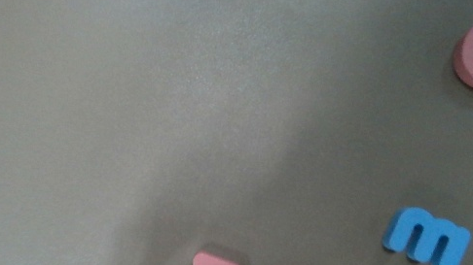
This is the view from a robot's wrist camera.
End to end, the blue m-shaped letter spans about 0.039 meters.
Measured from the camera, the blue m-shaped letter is 0.183 meters away.
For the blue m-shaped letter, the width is 0.023 meters.
